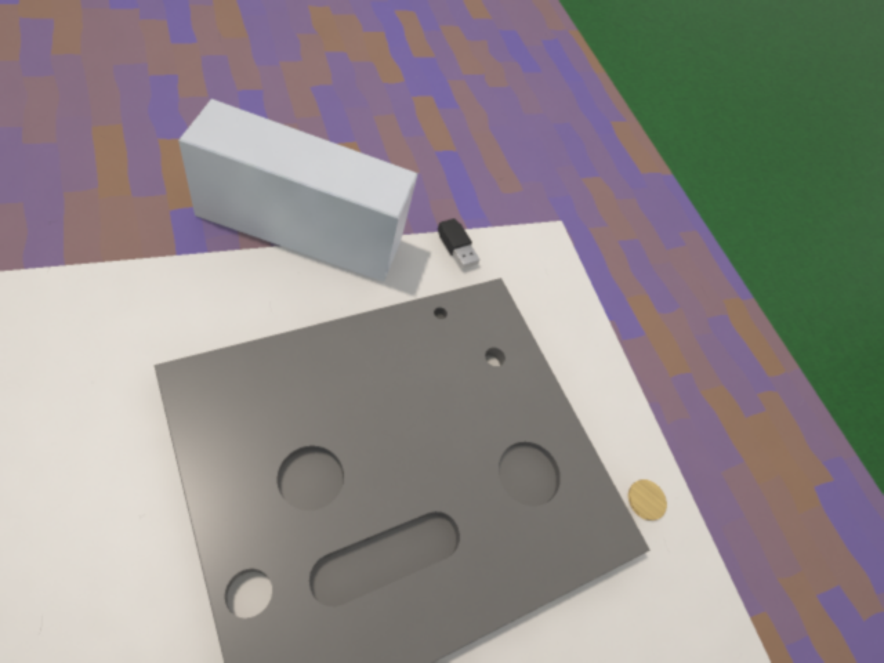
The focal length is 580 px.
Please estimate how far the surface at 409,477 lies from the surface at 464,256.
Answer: ~138 millimetres
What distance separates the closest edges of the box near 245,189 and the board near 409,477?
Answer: ~20 millimetres
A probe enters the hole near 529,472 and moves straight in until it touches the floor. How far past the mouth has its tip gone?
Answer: ~5 millimetres
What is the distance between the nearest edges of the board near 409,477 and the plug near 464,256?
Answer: ~16 millimetres
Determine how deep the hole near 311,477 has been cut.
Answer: ~7 millimetres
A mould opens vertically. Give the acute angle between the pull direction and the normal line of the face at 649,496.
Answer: ~0 deg
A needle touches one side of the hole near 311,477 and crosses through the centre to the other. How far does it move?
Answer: ~29 millimetres
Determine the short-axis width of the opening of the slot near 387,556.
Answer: ~21 millimetres
